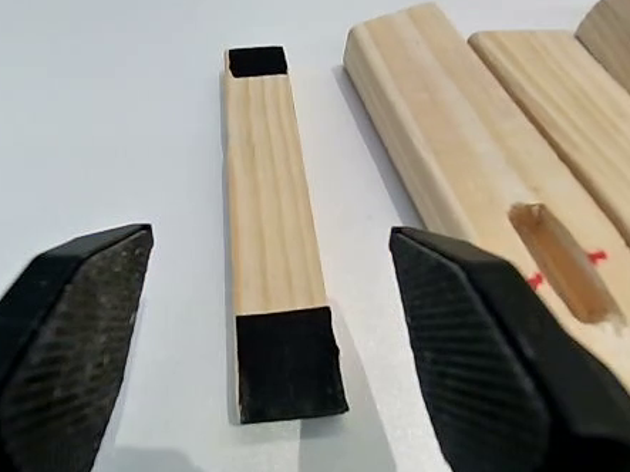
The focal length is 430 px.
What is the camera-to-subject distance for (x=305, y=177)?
0.470ft

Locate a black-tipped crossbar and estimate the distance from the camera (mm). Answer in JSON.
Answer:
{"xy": [270, 194], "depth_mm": 139}

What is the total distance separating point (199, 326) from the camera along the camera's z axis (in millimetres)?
125

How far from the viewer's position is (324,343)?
4.48 inches

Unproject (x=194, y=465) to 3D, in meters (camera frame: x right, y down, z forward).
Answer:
(-0.030, 0.057, 0.106)

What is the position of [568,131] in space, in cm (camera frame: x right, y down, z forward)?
(7.7, -3.2, 13.9)

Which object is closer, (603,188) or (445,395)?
(445,395)

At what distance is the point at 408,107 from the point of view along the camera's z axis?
0.143 metres

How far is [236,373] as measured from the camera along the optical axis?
0.388ft

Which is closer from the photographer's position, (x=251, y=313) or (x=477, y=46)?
(x=251, y=313)

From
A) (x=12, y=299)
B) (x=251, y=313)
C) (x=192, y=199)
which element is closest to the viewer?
(x=12, y=299)

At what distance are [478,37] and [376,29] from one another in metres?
0.037

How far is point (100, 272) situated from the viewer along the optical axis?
73mm

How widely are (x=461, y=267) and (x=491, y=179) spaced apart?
0.066 meters

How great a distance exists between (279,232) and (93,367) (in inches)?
2.78

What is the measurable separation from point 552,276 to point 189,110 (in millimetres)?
140

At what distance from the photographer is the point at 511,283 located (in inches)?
2.72

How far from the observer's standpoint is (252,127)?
15.5 cm
